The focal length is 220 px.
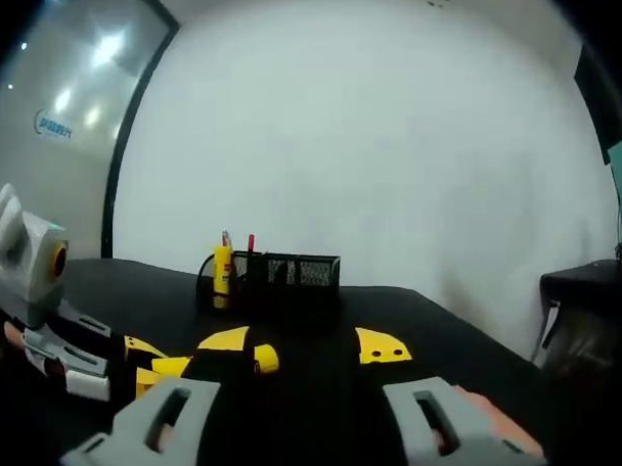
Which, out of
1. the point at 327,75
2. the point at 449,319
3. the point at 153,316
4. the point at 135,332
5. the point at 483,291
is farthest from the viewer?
the point at 327,75

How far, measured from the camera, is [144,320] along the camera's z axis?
228mm

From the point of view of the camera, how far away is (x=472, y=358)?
16.1cm

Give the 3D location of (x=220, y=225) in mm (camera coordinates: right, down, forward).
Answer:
(-282, -24, 637)

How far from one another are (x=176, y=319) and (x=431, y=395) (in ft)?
1.093

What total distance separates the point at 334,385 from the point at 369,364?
121 mm

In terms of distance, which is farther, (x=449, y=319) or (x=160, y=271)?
(x=160, y=271)

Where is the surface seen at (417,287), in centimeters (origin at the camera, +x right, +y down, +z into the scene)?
(31.1, 15.9, 56.5)

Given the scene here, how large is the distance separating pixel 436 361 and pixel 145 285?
57.5cm

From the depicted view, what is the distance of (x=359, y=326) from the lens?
298 millimetres

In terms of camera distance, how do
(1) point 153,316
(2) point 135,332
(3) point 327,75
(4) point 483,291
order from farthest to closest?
(3) point 327,75 → (4) point 483,291 → (1) point 153,316 → (2) point 135,332

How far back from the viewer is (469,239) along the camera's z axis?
542 millimetres

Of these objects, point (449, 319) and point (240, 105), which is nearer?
point (449, 319)

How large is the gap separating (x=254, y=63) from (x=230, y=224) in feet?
2.127

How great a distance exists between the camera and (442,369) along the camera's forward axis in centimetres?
15.7

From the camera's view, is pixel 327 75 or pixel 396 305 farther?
pixel 327 75

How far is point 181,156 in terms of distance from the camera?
2.182 ft

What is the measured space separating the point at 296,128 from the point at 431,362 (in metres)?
0.667

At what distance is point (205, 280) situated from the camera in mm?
348

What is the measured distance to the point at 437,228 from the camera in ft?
1.841

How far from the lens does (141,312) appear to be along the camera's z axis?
9.96 inches

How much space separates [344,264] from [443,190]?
37.6cm

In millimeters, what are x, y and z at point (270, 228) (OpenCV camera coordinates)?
(-116, -13, 620)
